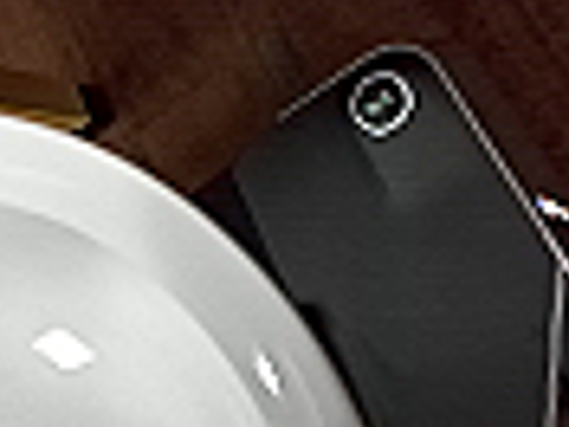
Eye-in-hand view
Input: Camera distance of the spot at pixel (113, 372), in cm? No need to be exact.
Output: That's 16 cm.
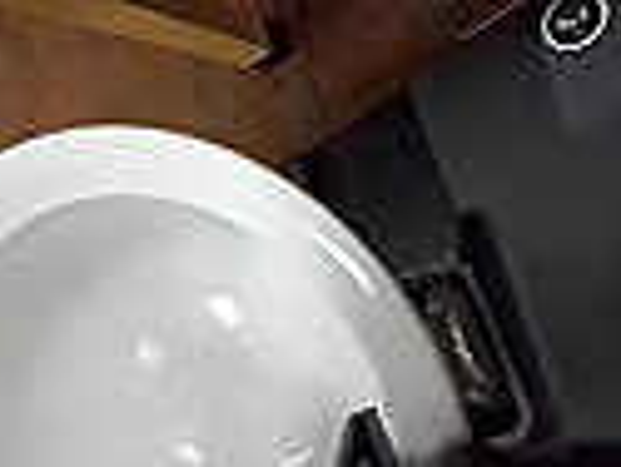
Input: Camera distance of the large glossy white bowl near (151, 335), in cm? No need to be exact.
Output: That's 17 cm.
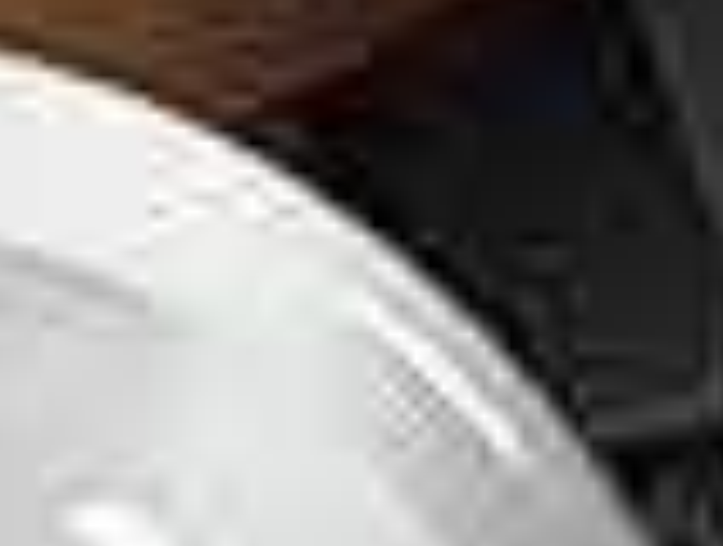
Input: Camera distance of the spot at pixel (225, 170), in cm? No need to be exact.
Output: That's 14 cm.
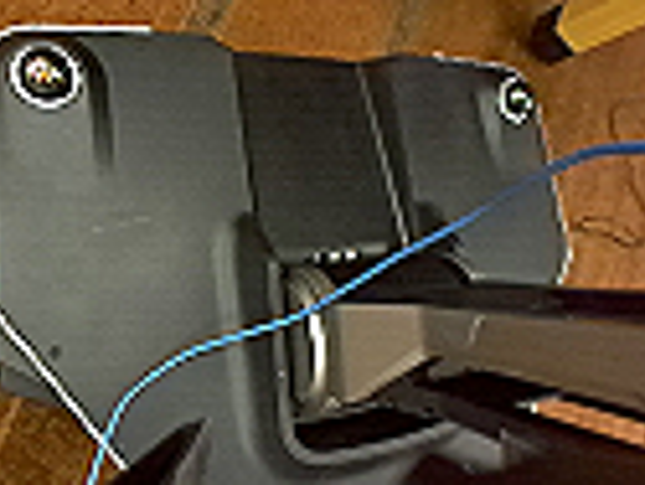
Input: Camera distance of the spot at pixel (461, 172), in cm? No need to be exact.
Output: That's 58 cm.
